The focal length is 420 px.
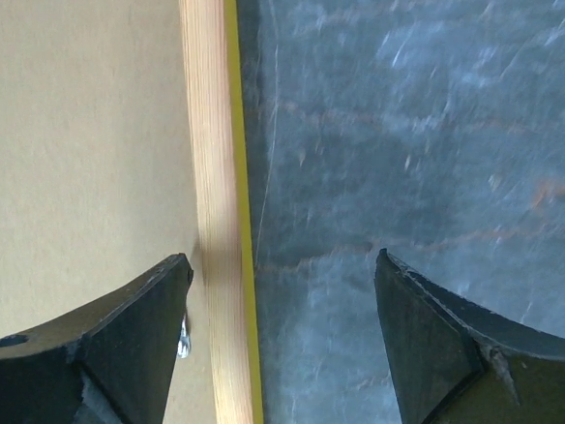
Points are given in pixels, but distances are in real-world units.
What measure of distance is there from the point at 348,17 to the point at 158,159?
0.087 m

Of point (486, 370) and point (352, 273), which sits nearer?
point (486, 370)

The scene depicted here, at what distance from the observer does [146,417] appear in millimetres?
102

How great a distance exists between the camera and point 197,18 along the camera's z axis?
0.143 metres

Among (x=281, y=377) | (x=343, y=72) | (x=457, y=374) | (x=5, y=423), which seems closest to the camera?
(x=5, y=423)

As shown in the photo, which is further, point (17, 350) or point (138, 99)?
point (138, 99)

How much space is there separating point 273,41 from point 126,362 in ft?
0.383

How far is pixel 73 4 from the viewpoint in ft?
0.501

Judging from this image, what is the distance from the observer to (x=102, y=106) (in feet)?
0.523

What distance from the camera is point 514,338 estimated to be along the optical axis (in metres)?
0.074

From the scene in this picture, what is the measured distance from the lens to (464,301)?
97mm

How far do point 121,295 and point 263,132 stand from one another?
82 millimetres

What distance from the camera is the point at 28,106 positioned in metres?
0.162

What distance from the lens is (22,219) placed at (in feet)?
0.559

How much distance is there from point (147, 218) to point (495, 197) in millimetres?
134

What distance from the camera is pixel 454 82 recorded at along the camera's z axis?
0.149 m

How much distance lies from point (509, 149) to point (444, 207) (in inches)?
1.21

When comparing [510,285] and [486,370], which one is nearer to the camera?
[486,370]

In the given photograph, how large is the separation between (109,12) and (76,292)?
111 mm

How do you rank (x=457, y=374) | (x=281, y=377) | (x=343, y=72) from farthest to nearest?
(x=281, y=377) → (x=343, y=72) → (x=457, y=374)

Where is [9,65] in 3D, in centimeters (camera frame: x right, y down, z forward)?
(-10.4, -5.6, 15.9)

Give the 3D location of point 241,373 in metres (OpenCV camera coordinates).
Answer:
(-0.017, 0.066, 0.170)

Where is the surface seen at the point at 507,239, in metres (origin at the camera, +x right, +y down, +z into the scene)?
(0.086, 0.011, 0.158)
